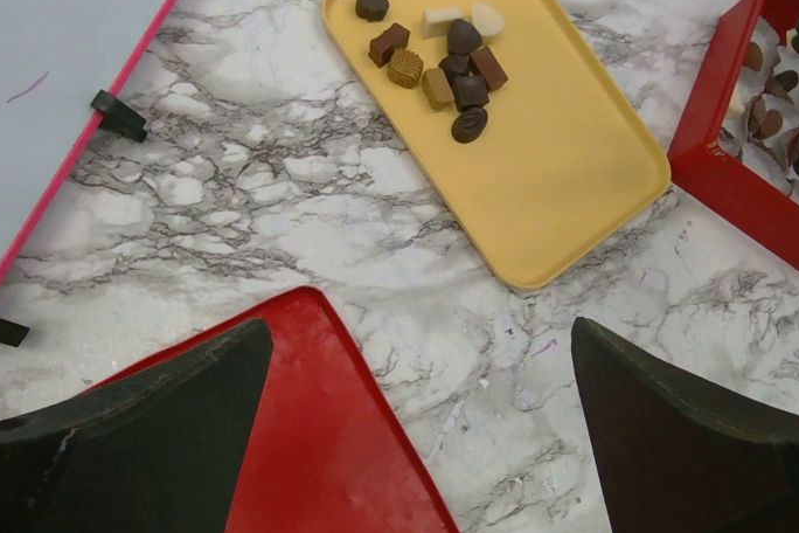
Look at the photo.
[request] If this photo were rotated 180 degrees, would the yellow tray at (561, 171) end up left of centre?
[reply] Yes
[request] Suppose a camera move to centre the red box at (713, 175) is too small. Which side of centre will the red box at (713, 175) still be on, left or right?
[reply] Right
